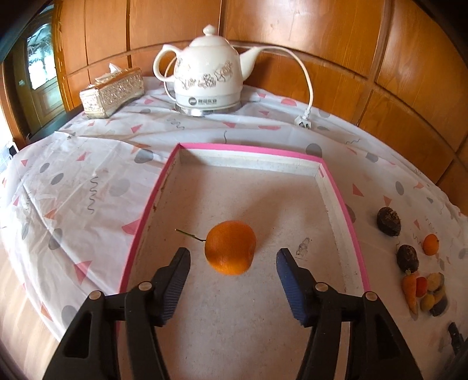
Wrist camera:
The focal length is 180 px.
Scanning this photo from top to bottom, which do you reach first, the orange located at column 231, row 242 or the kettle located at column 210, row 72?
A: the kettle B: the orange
A
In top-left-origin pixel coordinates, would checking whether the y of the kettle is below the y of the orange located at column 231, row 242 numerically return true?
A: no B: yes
B
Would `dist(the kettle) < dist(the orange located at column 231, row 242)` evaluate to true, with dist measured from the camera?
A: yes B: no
B
